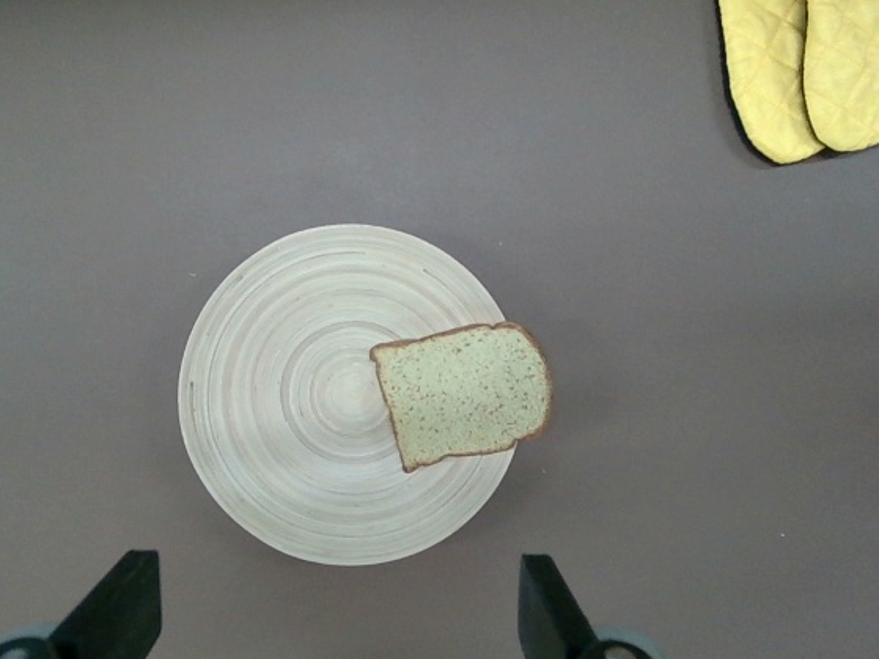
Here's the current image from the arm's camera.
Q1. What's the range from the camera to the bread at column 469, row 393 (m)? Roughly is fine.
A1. 0.51 meters.

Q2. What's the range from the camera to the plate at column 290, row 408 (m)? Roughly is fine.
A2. 0.55 meters.

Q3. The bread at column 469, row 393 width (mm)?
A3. 137 millimeters.

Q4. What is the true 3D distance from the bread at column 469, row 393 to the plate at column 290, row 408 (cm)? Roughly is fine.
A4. 16 centimeters.

